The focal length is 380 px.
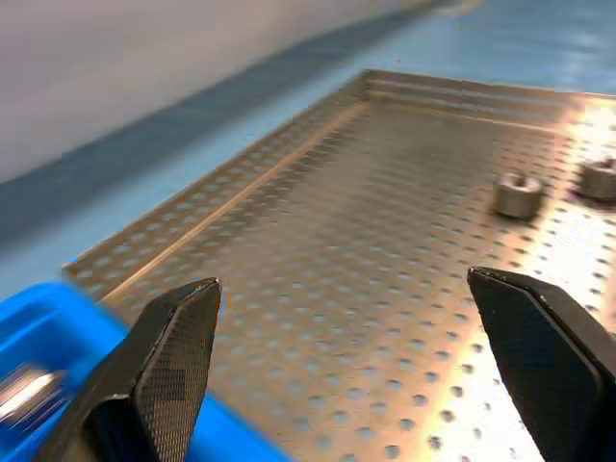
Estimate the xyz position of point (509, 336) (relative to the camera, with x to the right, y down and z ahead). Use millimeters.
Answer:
(44, 24, 85)

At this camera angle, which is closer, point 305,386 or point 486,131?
point 305,386

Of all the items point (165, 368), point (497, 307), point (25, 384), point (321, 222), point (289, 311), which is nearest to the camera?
point (165, 368)

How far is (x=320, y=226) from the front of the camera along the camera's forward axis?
33.3 centimetres

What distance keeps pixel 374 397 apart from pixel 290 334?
6.8 cm

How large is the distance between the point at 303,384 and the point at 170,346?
0.169m

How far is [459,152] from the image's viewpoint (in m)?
0.400

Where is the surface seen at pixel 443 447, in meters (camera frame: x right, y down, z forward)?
(0.066, 0.107, 0.189)

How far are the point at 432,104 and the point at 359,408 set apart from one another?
1.270 ft

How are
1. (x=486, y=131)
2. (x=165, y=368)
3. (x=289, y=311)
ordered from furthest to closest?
1. (x=486, y=131)
2. (x=289, y=311)
3. (x=165, y=368)

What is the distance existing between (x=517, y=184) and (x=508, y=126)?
14.7cm

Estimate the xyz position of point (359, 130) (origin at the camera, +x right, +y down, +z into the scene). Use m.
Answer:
(0.058, -0.119, 0.456)

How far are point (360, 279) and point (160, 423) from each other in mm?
226

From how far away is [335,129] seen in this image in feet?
1.500

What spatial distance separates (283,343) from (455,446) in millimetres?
112

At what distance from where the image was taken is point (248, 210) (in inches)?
14.16

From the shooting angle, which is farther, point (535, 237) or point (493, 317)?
point (535, 237)

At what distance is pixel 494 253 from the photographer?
0.287 meters

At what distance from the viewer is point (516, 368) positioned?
0.082 meters

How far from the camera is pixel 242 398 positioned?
0.220m

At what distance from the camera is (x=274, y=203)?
364 millimetres

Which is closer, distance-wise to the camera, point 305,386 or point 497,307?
point 497,307

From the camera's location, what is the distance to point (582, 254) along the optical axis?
276 mm
